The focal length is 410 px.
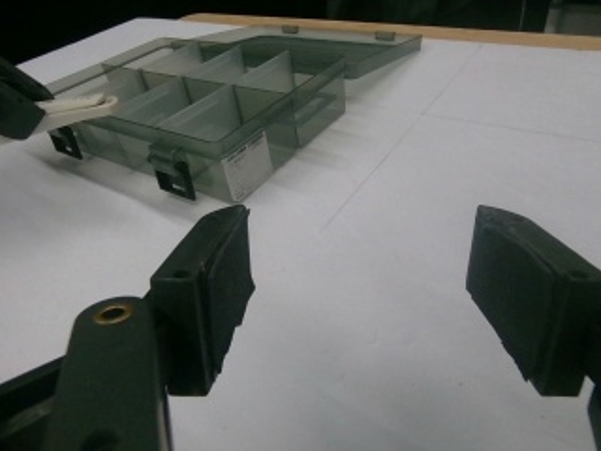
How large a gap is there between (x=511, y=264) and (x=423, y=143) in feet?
0.62

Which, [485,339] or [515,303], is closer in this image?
[515,303]

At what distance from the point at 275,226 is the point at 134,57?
230 millimetres

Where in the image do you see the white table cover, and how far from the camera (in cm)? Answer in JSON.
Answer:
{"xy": [513, 160], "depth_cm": 22.8}

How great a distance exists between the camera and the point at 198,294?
0.238 ft

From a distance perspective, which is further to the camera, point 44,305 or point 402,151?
point 402,151

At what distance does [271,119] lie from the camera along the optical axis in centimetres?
23.0

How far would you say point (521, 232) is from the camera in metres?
0.08

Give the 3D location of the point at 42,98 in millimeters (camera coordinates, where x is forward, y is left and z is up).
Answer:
(232, 141, 70)

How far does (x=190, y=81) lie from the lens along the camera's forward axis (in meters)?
0.29

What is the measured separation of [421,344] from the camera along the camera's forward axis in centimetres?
15.3

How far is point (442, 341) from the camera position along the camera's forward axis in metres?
0.15

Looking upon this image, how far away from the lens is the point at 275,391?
0.15 meters

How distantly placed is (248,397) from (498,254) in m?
0.10

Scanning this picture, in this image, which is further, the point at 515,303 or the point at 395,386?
the point at 395,386

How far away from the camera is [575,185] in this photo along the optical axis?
0.20 metres

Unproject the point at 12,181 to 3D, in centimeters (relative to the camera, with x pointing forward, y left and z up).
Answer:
(29.7, 20.1, 3.1)

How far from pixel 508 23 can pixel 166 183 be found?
1.60m
